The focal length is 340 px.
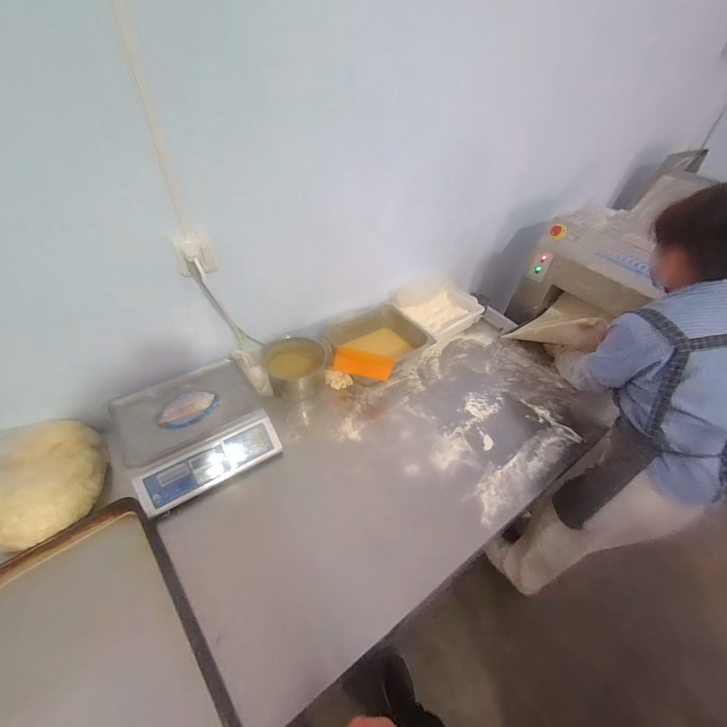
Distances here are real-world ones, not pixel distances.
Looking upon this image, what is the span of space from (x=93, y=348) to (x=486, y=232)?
5.497ft

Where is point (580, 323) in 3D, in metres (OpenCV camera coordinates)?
(0.728, -0.134, 1.136)

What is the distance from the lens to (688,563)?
139.9 centimetres

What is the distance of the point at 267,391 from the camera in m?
1.006

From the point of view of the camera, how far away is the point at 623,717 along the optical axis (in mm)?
1226

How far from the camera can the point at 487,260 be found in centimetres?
178.7

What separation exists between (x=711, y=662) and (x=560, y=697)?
57.6 cm

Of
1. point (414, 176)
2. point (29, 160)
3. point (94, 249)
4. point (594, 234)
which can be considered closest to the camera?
point (29, 160)

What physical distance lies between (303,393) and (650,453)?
0.945 metres

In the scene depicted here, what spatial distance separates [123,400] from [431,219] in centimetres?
143.4

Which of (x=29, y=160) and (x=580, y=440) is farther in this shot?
(x=580, y=440)

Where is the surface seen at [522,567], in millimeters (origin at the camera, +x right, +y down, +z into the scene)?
(643, 823, 1373)

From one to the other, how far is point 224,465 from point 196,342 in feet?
1.127

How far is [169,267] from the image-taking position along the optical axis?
81.6cm

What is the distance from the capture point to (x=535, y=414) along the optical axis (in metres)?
1.112

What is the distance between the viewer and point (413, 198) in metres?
1.527

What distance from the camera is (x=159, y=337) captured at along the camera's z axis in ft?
2.849

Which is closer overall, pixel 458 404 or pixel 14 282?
pixel 14 282

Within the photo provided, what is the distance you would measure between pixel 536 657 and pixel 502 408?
42.00 inches

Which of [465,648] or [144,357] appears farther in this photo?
[465,648]

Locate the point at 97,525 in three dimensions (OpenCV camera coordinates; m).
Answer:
(-0.587, 0.357, 0.749)

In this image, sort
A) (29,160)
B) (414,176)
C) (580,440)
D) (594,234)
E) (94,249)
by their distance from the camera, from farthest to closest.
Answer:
(414,176)
(594,234)
(580,440)
(94,249)
(29,160)

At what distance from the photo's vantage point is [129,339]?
2.677ft
